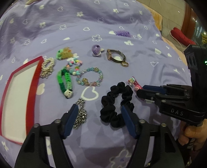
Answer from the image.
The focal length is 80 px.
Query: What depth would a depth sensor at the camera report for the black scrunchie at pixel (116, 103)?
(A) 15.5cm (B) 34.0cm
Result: A
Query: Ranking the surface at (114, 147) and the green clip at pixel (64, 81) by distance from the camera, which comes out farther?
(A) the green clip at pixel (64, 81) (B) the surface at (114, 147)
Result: A
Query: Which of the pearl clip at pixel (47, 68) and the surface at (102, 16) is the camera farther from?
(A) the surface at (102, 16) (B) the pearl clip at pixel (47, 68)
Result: A
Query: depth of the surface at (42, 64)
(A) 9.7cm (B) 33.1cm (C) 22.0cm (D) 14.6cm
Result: C
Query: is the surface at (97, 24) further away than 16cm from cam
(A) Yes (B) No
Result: A
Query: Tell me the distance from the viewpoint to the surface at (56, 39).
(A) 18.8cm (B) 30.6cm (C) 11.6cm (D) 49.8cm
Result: B
